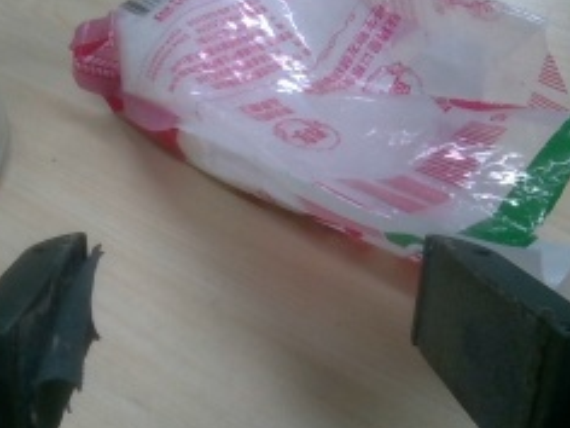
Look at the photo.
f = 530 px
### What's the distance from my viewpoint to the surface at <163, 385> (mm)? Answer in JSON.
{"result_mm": 154}

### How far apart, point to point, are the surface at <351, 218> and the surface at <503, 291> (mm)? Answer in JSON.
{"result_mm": 57}

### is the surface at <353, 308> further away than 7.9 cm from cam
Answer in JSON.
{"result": true}

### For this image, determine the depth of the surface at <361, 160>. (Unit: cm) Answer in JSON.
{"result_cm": 15.1}

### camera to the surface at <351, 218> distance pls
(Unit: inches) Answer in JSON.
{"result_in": 5.3}

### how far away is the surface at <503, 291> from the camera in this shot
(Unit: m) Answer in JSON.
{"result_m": 0.082}

